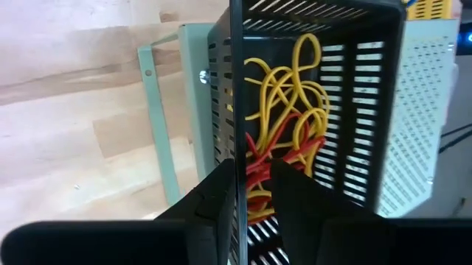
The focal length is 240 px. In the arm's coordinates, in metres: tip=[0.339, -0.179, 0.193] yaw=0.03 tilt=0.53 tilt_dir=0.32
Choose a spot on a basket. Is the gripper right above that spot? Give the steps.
Basket: at (356, 26)
Spot straight below the gripper: (218, 147)
Error right in the picture ≈ 0.086 m
Error up in the picture ≈ 0.073 m
Picture right, in the arm's axes = (cos(yaw), sin(yaw)) = (cos(0.03), sin(0.03)) = (1.000, 0.030)
Picture up, in the arm's axes = (-sin(yaw), cos(yaw)) = (-0.030, 1.000)
Move = error right × picture right + error up × picture up = 0.086 × (1.000, 0.030) + 0.073 × (-0.030, 1.000) = (0.084, 0.076) m
Goal = tip + move = (0.339, -0.179) + (0.084, 0.076) = (0.423, -0.103) m
Length of the move = √(0.084² + 0.076²) = 0.113 m
Lined up (within 0.02 m)? 0.113 ≥ 0.02, so no
